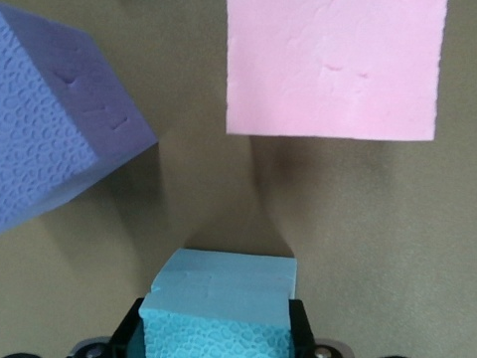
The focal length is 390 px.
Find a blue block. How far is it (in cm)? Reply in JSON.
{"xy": [31, 118], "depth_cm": 12.7}
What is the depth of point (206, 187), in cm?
18.7
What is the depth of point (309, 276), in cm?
19.0
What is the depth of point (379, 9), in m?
0.108
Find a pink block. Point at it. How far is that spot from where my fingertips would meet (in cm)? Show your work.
Where the fingertips would meet: pixel (218, 332), depth ≈ 16.4 cm
Pink block: pixel (335, 24), depth ≈ 11.0 cm
Ahead = object depth - fingertip depth = 11.0 - 16.4 = -5.4 cm
Right of the fingertips ≈ 3.7 cm
Down from the fingertips ≈ -10.9 cm
Total distance = sqrt(ahead^2 + right^2 + down^2) = sqrt((-5.4)^2 + 3.7^2 + (-10.9)^2) = 12.7 cm
